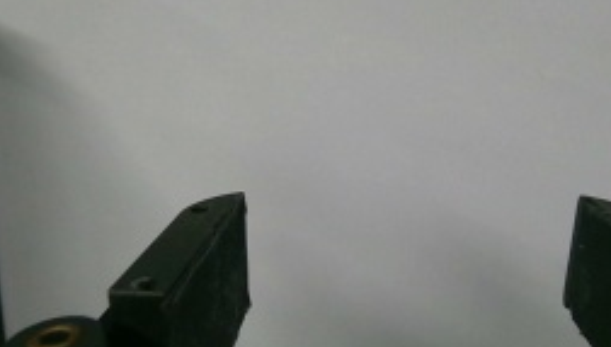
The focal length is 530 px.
In camera coordinates, the surface at (10, 93) has a depth of 224 mm.
Looking through the camera, the surface at (393, 124) is about 189 mm away.
Judging by eye, the surface at (457, 57) is 203 mm from the camera.
From where the picture was taken, the surface at (425, 151) is about 181 mm away.
The straight-line distance between the surface at (280, 202) and the surface at (457, 57) is 91 mm.
The distance from the camera to the surface at (280, 202) is 178 mm.
The range from the camera to the surface at (260, 243) is 171 mm.
Measured from the camera, the surface at (49, 246) is 182 mm away.
